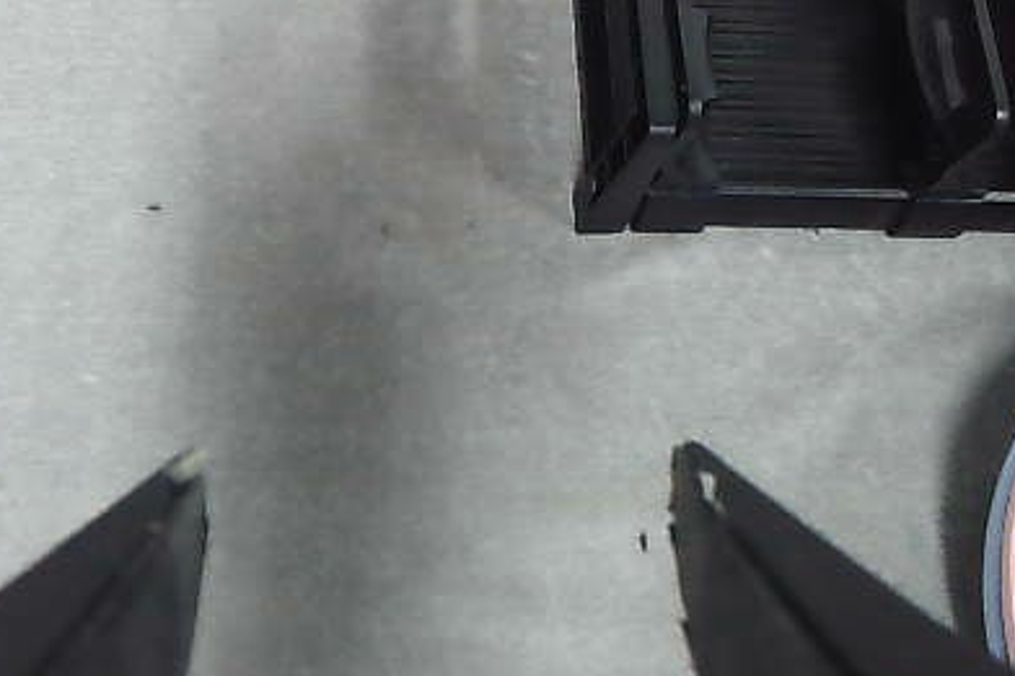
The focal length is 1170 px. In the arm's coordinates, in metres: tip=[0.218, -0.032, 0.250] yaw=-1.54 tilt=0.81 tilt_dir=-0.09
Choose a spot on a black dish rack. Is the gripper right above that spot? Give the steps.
Black dish rack: at (835, 73)
Where the gripper would land: (345, 663)
Gap right in the image ≈ 0.167 m
Gap up in the image ≈ 0.193 m
Image right, in the arm's axes = (cos(yaw), sin(yaw)) = (cos(-1.54), sin(-1.54)) = (0.031, -1.000)
Image up, in the arm's axes = (-sin(yaw), cos(yaw)) = (1.000, 0.031)
Move = gap right · image right + gap up · image up = 0.167 · (0.031, -1.000) + 0.193 · (1.000, 0.031) = (0.198, -0.161) m
Goal = tip + move = (0.218, -0.032) + (0.198, -0.161) = (0.416, -0.193) m
Length of the move = √(0.198² + (-0.161)²) = 0.255 m
Lined up (within 0.02 m)? 0.255 ≥ 0.02, so no
